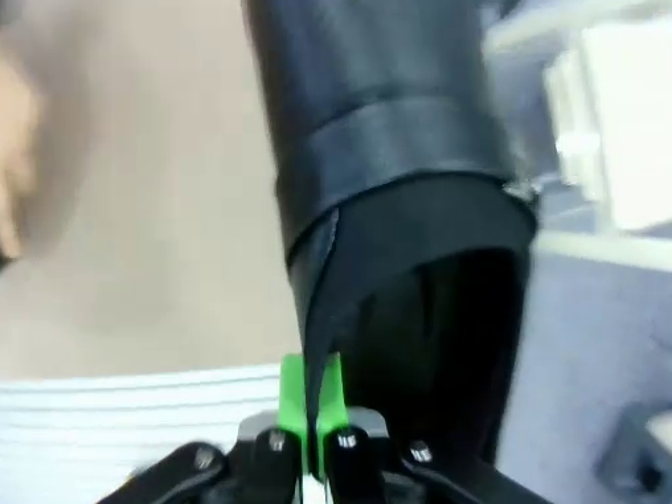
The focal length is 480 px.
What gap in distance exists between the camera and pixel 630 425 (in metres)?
1.414

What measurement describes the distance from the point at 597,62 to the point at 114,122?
0.635 m

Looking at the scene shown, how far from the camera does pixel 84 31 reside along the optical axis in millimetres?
357

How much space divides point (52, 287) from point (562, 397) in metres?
1.525

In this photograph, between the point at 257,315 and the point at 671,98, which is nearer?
the point at 257,315

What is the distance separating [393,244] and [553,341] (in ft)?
4.861

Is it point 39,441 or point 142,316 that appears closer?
point 142,316

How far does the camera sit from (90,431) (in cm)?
58.9

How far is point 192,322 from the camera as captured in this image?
41.7cm

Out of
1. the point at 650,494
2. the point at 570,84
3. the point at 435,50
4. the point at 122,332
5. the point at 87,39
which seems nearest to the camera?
the point at 435,50

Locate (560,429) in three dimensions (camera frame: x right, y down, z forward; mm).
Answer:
(779, 606, 1461)

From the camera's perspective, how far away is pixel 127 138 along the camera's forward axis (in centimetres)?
38.0

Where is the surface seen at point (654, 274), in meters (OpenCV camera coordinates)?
(1.067, 0.076, 1.367)

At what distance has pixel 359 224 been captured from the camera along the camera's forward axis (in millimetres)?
109

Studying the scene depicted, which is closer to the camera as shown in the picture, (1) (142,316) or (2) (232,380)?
(1) (142,316)

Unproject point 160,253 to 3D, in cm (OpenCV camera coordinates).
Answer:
(-15.3, 0.1, 40.2)

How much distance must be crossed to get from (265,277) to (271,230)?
4.1cm

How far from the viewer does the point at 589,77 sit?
0.612 m

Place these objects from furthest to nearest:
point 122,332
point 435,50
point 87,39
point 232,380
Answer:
point 232,380 → point 122,332 → point 87,39 → point 435,50

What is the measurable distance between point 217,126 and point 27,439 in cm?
58.5

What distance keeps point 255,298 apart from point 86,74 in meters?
0.252

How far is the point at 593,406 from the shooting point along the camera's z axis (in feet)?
4.760

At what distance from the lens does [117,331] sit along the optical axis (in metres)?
0.417
